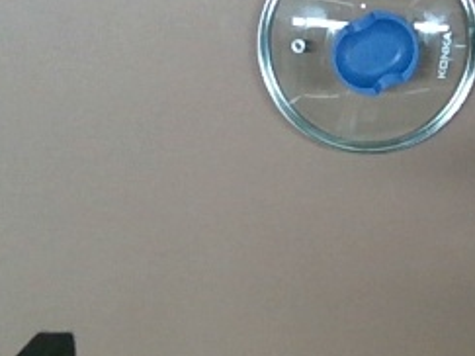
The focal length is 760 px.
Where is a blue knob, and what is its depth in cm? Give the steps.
Position in the image: (374, 47)
Endpoints: (335, 70), (415, 35)
Size in pixels = √((415 - 335)² + (70 - 35)²) = 87 px
Actual size ≈ 6.5 cm
Distance = focal length · actual size / size in pixels = 760 · 6.5 / 87 = 56.8 cm
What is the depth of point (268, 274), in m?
0.626
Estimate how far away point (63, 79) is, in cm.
59.1
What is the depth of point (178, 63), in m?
0.592
